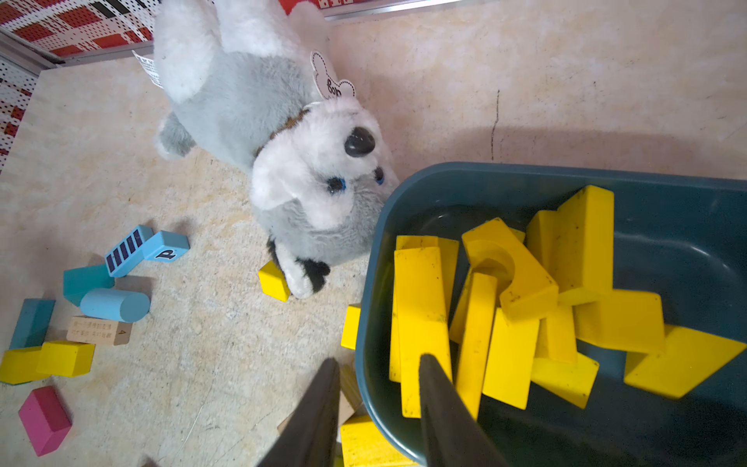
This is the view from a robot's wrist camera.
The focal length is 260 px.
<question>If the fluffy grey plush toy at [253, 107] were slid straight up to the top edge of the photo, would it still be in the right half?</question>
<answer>No.</answer>
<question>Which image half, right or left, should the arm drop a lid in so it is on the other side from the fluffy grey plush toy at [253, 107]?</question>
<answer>Right.</answer>
